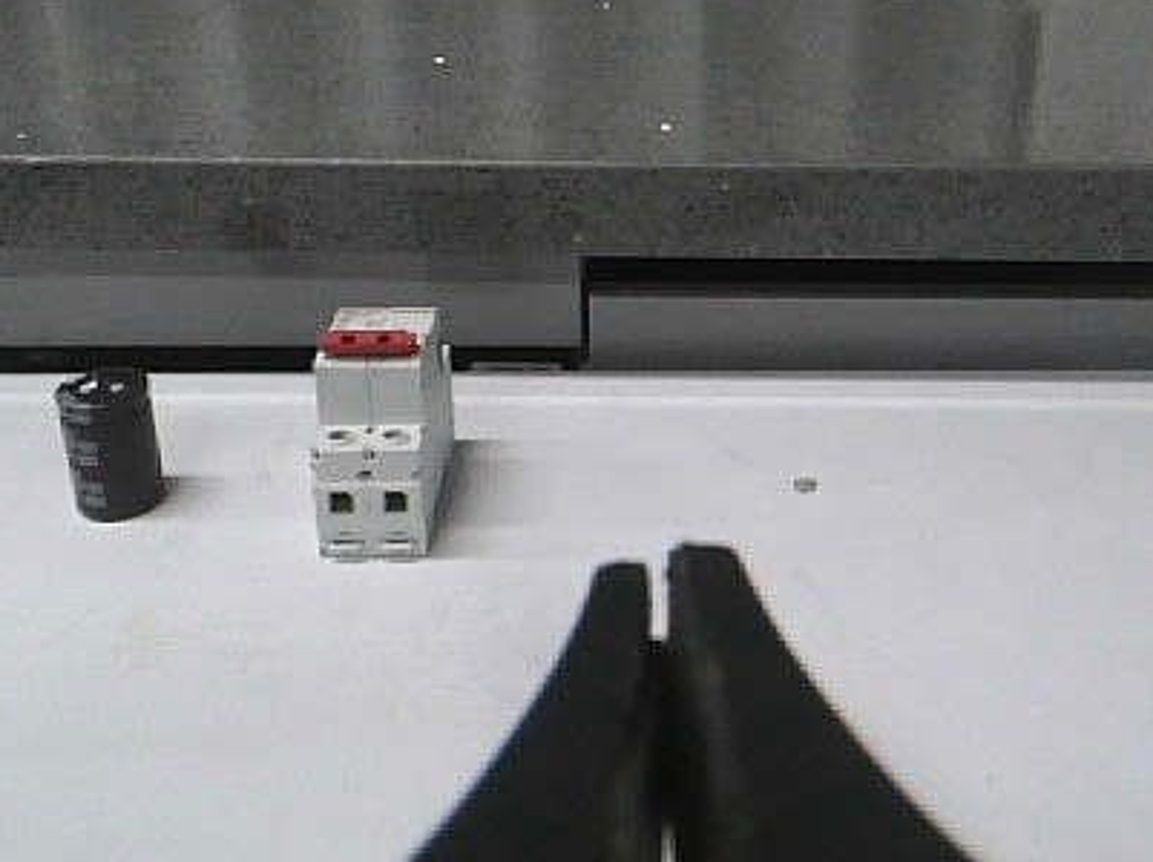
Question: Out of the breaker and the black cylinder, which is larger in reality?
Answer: The breaker

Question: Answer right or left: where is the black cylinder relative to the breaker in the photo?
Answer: Left

